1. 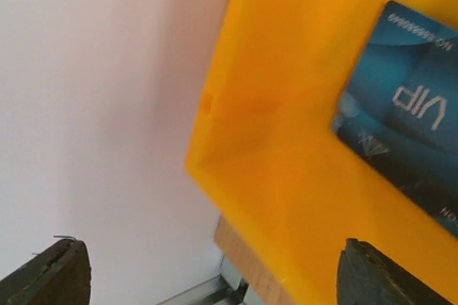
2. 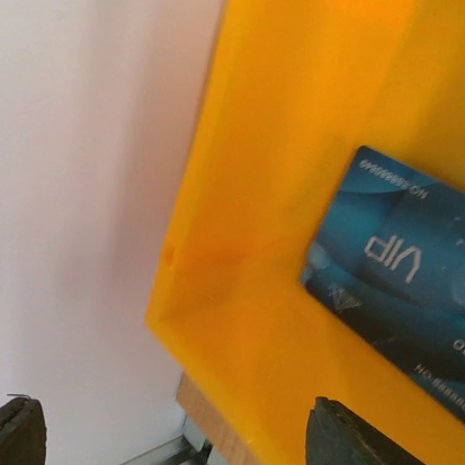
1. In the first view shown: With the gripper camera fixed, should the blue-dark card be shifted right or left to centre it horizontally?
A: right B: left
B
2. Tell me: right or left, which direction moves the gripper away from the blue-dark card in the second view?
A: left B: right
A
